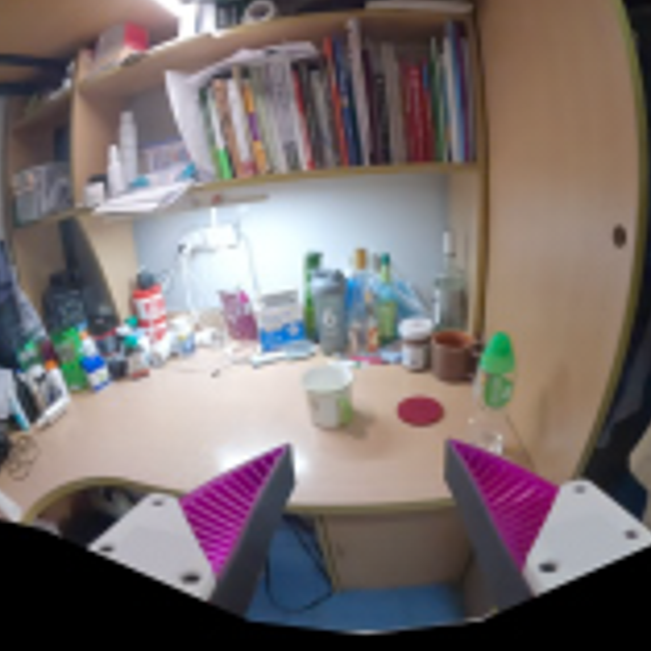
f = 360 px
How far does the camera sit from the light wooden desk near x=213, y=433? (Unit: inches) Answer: 27 inches or so.
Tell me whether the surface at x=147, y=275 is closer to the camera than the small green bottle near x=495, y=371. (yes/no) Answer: No
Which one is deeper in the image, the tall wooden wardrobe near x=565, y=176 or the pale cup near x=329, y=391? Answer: It's the pale cup.
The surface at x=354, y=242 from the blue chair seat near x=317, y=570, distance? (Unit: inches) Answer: It comes to 46 inches.
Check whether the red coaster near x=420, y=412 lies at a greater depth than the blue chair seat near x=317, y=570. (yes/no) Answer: No
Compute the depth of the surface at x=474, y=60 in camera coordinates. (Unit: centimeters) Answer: The camera is 55 centimeters from the surface at x=474, y=60.
